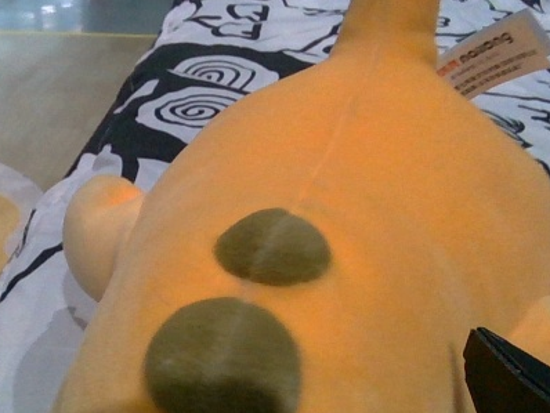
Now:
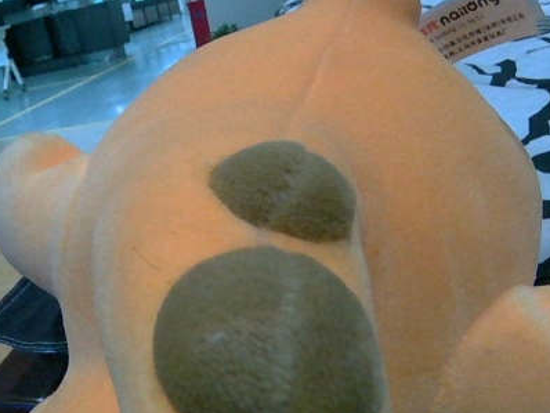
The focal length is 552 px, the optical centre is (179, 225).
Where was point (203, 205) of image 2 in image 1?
moved
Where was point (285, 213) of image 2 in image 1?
moved
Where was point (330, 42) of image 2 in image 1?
moved
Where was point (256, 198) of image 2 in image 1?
moved
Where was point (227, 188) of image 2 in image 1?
moved
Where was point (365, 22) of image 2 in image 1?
moved
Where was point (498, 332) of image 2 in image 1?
moved
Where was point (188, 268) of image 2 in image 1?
moved
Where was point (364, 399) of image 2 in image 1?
on the gripper
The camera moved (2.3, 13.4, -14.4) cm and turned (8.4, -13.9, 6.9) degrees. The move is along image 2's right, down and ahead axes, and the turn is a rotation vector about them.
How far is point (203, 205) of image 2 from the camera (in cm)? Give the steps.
In image 1: it moved, so can't triangulate
Estimated depth ~ 7.0 cm
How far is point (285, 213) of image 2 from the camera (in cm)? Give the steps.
In image 1: it moved, so can't triangulate
Estimated depth ~ 6.7 cm
